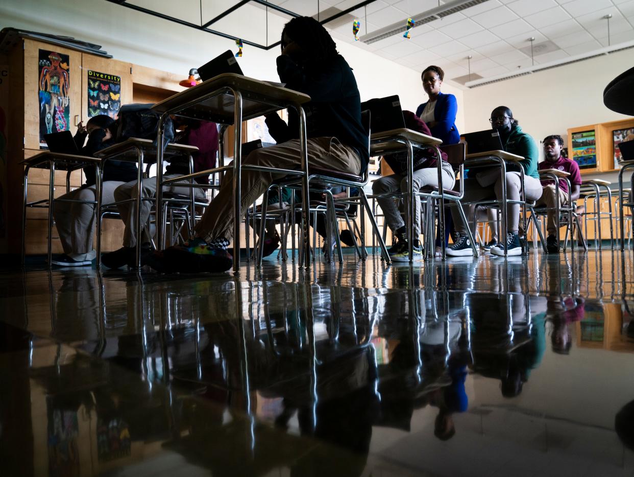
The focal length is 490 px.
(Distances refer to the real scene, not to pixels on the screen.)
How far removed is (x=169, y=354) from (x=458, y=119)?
12015 mm

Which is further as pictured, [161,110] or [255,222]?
[255,222]

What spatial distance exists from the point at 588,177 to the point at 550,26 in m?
3.22

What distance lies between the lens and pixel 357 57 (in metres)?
8.71

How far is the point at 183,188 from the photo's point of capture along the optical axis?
3.34m

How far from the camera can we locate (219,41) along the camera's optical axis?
22.1 feet

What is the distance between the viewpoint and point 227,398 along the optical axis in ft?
0.79

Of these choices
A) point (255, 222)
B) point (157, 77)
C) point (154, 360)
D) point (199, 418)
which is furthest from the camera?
point (157, 77)

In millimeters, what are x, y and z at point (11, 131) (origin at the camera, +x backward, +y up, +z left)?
(-5066, 1112, 3178)

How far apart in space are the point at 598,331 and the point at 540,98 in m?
11.1

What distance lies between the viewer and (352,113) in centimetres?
222

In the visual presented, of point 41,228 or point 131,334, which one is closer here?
point 131,334

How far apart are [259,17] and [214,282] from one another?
682cm

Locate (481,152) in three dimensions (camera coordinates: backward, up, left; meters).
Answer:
(-3.30, 0.58, -1.11)

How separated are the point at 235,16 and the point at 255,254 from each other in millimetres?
4995

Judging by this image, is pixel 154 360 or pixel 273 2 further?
pixel 273 2

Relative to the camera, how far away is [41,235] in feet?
15.5

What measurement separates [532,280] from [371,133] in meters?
1.75

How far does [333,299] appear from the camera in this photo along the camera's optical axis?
771 mm

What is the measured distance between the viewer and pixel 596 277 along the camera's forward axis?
112 cm

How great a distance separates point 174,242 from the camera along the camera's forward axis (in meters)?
4.14

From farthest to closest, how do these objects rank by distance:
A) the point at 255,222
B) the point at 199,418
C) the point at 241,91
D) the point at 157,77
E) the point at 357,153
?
1. the point at 157,77
2. the point at 255,222
3. the point at 357,153
4. the point at 241,91
5. the point at 199,418

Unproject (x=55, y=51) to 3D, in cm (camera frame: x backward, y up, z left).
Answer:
(-504, 193, 270)
